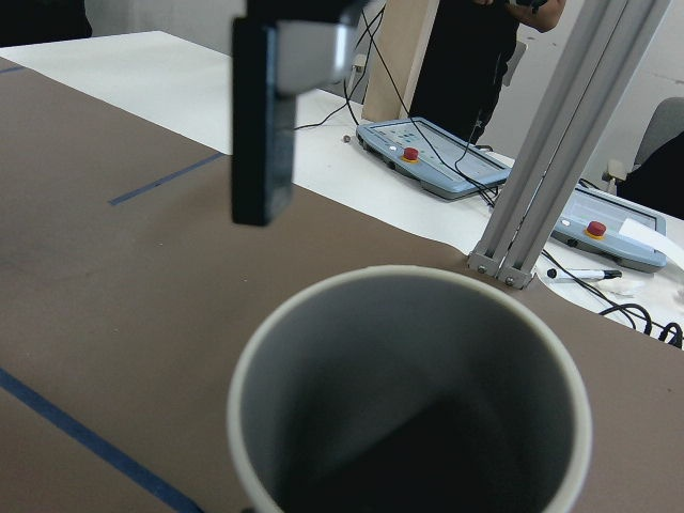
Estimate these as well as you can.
In this picture, how far from the camera is the spot at (x=186, y=354)?

0.393 meters.

In this picture, how far from the camera is the spot at (x=71, y=335)?

0.385 meters.

In this picture, how far from the camera is the spot at (x=143, y=56)?

1.270 meters.

In this picture, how far from the camera is the spot at (x=577, y=81)?

0.431 meters.

